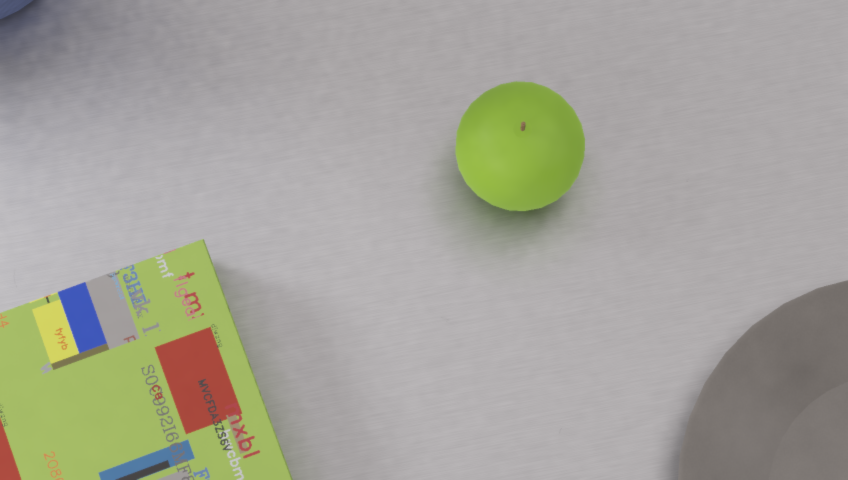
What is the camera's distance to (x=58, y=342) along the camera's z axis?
4.436 ft

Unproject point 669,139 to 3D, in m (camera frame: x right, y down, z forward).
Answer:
(0.142, -0.058, 1.434)

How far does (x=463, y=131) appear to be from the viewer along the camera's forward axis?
1.383 m

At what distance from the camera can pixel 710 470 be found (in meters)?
1.369

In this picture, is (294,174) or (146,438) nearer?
(146,438)

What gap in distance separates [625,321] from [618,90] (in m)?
0.137

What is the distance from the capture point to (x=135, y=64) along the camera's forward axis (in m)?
1.444

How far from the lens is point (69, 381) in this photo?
134.7 cm

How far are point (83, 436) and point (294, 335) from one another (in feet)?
0.454

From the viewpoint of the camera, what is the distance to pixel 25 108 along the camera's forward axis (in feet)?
4.715

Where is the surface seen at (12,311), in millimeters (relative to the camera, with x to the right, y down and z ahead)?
(-225, 39, 1356)

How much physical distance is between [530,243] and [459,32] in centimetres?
13.3

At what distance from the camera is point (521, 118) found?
1.367 metres

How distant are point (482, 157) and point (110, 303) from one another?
219 millimetres

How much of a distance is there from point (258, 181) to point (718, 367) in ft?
0.929

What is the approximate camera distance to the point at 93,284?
136.0 centimetres

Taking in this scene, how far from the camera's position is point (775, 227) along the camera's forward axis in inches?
55.97

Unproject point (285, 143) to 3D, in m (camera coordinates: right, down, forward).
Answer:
(-0.080, -0.056, 1.433)

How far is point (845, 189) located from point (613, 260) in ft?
0.461
